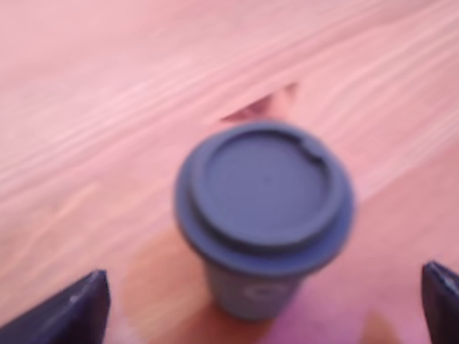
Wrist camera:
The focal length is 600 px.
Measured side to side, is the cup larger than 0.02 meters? yes
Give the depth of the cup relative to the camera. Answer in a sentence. The cup sits about 0.116 meters away.
